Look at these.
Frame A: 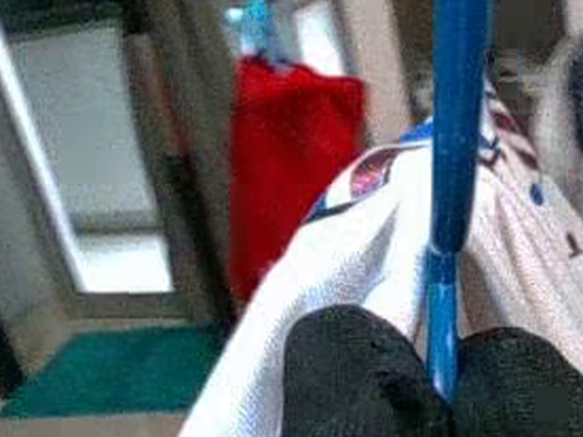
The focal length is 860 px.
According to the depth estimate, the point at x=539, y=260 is 5.3 inches from the camera.
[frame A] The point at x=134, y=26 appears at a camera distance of 30.9 inches.
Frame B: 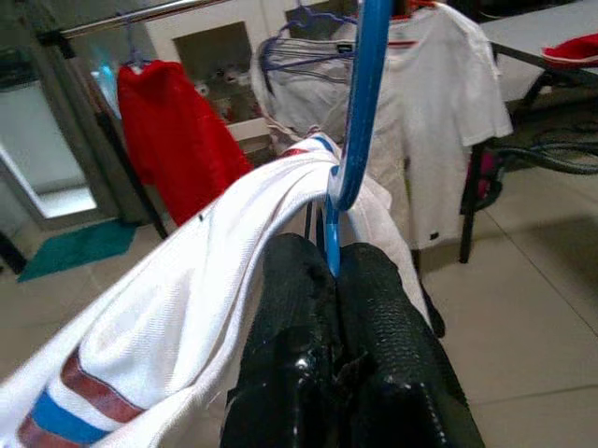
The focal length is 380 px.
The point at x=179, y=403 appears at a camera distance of 4.1 inches.
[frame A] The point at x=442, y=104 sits 3.2 inches from the camera.
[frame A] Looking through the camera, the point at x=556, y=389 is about 3.0 inches away.
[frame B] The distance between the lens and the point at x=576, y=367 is 33.6 inches.
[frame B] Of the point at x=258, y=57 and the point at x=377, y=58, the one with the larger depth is the point at x=258, y=57.
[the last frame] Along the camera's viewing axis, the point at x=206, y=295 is 4.5 inches out.
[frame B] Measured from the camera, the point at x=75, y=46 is 31.2 inches away.
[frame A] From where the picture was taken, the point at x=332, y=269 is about 4.9 inches away.
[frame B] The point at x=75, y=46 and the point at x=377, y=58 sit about 37.1 inches from each other.
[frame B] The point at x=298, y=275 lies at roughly 2.9 inches from the camera.
